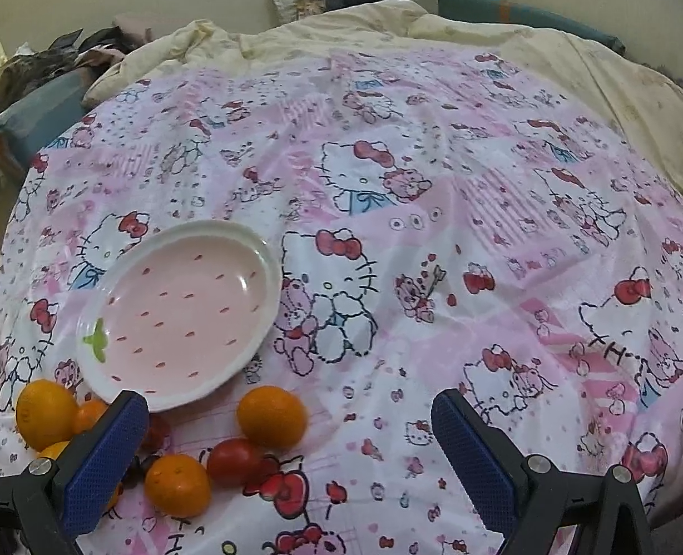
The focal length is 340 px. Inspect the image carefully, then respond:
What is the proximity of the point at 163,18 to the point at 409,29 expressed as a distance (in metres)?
1.006

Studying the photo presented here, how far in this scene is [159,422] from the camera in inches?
8.09

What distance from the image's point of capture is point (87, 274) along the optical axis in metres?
0.306

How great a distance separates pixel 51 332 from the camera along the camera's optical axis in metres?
0.249

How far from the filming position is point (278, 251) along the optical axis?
1.026ft

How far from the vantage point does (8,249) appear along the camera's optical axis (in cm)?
33.7

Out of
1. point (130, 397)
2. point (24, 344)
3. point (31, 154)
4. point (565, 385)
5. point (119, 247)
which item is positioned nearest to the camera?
point (130, 397)

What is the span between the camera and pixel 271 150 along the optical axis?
430 mm

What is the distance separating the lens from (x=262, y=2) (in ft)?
3.899

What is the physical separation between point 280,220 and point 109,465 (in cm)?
30.3

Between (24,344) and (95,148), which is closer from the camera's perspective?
(24,344)

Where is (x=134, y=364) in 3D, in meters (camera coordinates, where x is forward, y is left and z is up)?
(0.246, 0.173, -0.073)

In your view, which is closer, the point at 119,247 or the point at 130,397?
the point at 130,397

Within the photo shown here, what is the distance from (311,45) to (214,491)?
1065 millimetres

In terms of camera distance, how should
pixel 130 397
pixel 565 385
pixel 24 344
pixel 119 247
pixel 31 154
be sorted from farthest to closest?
pixel 31 154 > pixel 119 247 > pixel 24 344 > pixel 565 385 > pixel 130 397

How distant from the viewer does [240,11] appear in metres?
1.182

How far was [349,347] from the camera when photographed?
0.807 feet

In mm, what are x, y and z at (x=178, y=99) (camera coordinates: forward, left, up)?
(551, 304, 355)

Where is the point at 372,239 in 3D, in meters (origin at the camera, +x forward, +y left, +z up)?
(0.314, -0.029, 0.034)

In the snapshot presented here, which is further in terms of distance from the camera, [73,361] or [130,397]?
[73,361]

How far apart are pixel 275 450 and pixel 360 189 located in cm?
27.4

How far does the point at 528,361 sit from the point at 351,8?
1.351m

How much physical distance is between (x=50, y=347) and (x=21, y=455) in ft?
0.378
